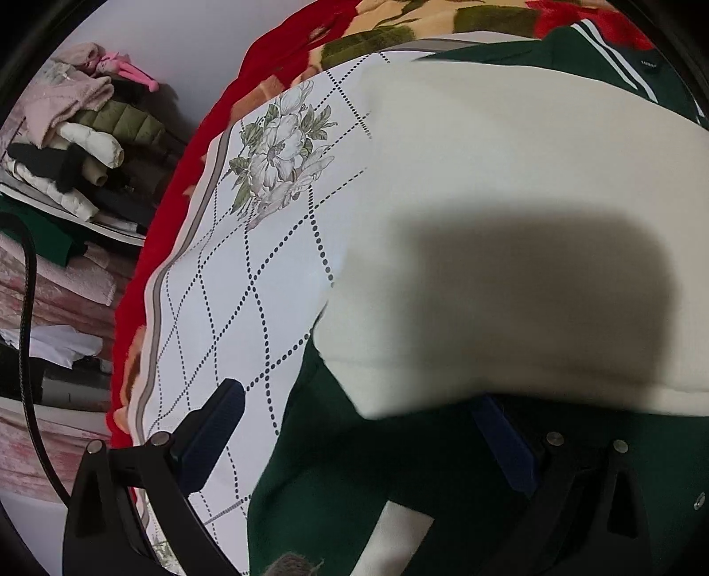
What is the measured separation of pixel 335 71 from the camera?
7.66 inches

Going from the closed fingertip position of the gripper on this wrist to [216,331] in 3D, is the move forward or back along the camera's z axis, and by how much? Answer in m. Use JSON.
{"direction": "forward", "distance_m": 0.043}

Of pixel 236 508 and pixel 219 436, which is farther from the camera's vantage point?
pixel 236 508

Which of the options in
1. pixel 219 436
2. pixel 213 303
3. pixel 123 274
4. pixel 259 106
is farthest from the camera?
pixel 123 274

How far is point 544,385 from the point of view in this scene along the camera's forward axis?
0.263 feet

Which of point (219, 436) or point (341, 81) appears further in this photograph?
point (341, 81)

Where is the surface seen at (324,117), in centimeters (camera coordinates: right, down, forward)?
(-2.5, -15.1, 18.6)

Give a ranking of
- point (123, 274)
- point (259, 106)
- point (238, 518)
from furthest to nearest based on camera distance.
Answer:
point (123, 274) → point (259, 106) → point (238, 518)

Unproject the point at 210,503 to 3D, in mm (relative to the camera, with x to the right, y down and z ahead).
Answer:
(-110, 153, 140)

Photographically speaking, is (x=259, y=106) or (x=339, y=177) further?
(x=259, y=106)

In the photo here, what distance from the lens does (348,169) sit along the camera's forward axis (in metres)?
0.159

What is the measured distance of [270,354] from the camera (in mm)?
144

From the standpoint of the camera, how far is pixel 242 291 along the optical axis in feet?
0.558

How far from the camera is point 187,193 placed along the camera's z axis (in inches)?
10.65

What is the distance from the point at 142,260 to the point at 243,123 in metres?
0.242

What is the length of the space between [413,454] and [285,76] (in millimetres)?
408

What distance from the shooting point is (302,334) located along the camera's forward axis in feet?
0.451

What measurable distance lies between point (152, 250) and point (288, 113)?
0.836 feet

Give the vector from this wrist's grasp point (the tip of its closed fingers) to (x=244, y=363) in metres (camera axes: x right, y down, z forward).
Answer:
(-0.067, 0.004, 0.022)

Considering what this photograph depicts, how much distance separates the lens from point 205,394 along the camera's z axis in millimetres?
165

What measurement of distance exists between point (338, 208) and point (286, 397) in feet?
0.357

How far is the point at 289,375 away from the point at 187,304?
0.432 ft

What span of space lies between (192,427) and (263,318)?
9.0cm

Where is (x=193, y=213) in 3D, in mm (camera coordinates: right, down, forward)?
(-174, -93, 245)

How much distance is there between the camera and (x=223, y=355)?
0.539 ft

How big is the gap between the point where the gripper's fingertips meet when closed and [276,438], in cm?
5.7

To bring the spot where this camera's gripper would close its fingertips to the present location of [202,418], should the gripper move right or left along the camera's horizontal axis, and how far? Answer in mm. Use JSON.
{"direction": "left", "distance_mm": 51}
